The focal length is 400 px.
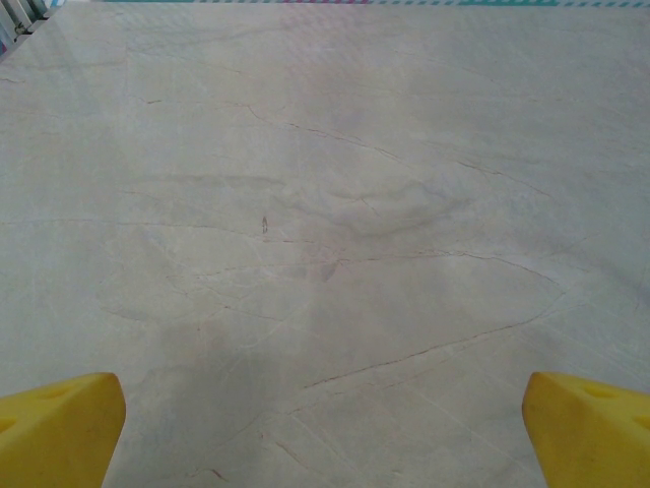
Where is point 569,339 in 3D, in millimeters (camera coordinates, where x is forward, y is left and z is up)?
(157, -100, -37)

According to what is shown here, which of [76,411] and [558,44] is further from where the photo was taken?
[558,44]

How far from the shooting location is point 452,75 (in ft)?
0.909

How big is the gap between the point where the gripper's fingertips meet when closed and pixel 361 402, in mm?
57

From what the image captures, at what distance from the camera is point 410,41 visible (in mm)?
309

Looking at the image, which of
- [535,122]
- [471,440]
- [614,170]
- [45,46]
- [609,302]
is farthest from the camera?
[45,46]

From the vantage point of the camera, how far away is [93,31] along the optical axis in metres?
0.329

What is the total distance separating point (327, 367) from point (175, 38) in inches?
11.68

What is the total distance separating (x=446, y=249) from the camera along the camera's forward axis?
185mm

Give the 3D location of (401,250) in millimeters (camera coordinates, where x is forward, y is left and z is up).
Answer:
(185, -38, -2)

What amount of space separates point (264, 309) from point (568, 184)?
172mm

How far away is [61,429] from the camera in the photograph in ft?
0.239

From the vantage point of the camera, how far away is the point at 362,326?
0.531 ft

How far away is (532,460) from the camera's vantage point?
13.2 centimetres

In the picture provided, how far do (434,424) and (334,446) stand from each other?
36mm

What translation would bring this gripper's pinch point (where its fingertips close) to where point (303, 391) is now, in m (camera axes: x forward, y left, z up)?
(0.054, 0.007, -0.019)

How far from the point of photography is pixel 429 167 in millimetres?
220

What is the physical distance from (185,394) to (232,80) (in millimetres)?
215

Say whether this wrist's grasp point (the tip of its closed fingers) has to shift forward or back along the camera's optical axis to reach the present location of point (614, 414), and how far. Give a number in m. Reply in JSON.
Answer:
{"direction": "back", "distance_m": 0.024}

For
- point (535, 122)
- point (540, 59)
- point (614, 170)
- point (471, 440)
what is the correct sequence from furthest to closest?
point (540, 59) > point (535, 122) > point (614, 170) > point (471, 440)

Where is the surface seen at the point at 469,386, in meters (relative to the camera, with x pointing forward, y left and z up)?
(0.147, -0.056, -0.052)

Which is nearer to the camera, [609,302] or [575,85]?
[609,302]

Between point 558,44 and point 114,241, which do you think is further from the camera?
point 558,44

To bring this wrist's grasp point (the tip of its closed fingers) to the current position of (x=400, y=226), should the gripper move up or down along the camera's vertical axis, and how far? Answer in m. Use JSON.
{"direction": "up", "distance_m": 0.044}

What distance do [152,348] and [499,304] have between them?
0.470 ft

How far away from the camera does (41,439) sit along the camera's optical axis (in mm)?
68

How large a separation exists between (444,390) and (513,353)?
0.033 m
